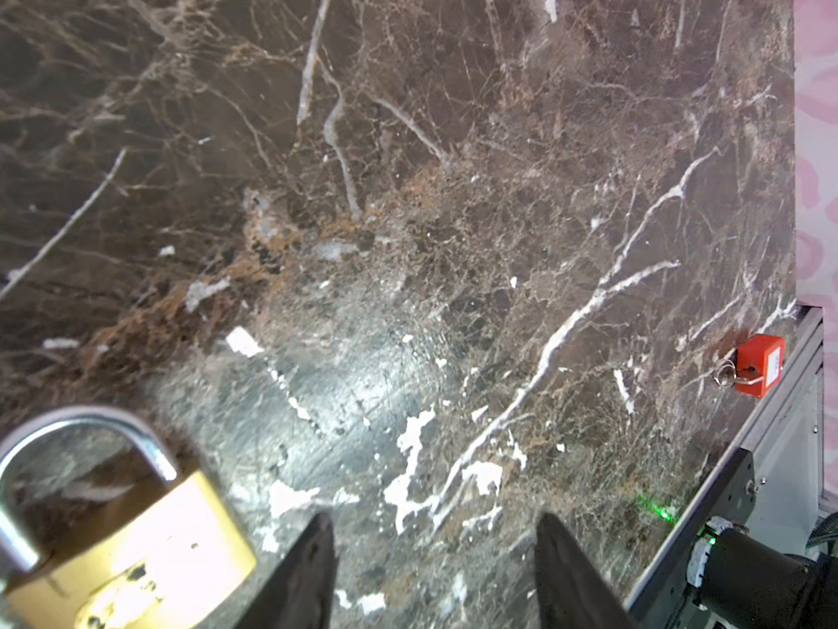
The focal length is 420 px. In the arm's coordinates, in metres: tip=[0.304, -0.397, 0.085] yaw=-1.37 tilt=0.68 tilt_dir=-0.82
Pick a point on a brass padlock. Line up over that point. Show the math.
Brass padlock: at (156, 559)
Spot straight below the gripper: (311, 421)
Offset right in the picture ≈ -0.050 m
Offset up in the picture ≈ -0.020 m
Picture right, in the arm's axes = (cos(yaw), sin(yaw)) = (cos(-1.37), sin(-1.37)) = (0.199, -0.980)
Picture up, in the arm's axes = (-sin(yaw), cos(yaw)) = (0.980, 0.199)
Move = offset right * picture right + offset up * picture up = -0.050 * (0.199, -0.980) + (-0.020) * (0.980, 0.199) = (-0.030, 0.045) m
Target = tip + move = (0.304, -0.397) + (-0.030, 0.045) = (0.274, -0.352) m
Distance to move = sqrt((-0.030)^2 + 0.045^2) = 0.054 m
Lined up before the move (within 0.02 m)? 0.054 >= 0.02, so no
